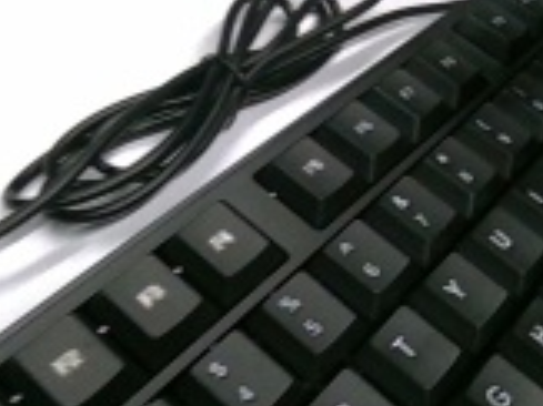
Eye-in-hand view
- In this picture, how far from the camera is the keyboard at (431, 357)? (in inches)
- 5.3 in.
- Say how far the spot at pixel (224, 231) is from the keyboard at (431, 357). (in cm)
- 4.6 cm.
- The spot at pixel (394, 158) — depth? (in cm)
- 17.0 cm.
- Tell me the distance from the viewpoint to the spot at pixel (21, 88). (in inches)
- 7.5 in.
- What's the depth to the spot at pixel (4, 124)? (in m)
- 0.181 m.
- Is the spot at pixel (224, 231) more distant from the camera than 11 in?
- No.
